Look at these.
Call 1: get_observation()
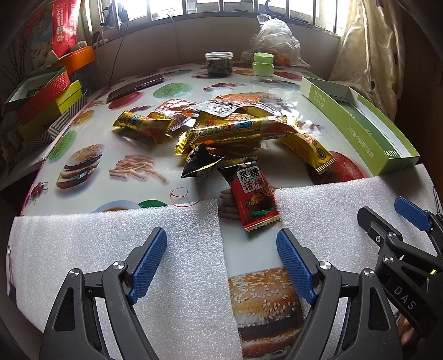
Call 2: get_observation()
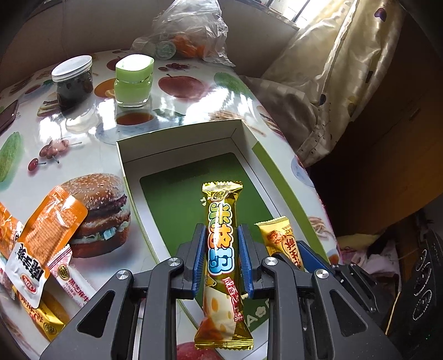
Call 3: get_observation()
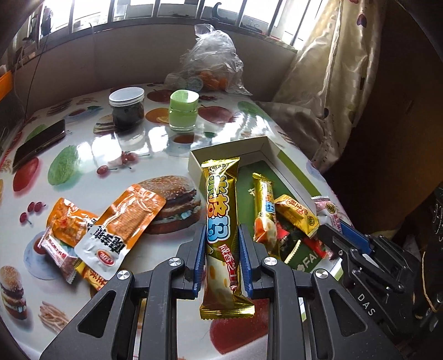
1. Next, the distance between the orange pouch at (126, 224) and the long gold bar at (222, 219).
0.116 m.
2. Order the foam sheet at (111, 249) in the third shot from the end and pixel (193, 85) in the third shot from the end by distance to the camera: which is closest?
The foam sheet at (111, 249) in the third shot from the end.
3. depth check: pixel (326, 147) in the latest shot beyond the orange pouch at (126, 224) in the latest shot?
Yep.
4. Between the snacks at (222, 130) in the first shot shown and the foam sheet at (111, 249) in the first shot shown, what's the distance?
0.151 m.
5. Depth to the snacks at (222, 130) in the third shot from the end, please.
0.165 m.
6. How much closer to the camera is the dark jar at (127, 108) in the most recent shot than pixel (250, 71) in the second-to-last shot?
0.275 m.
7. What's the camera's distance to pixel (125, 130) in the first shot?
0.226 m.
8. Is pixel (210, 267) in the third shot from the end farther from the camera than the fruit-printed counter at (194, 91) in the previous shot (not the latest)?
Nope.
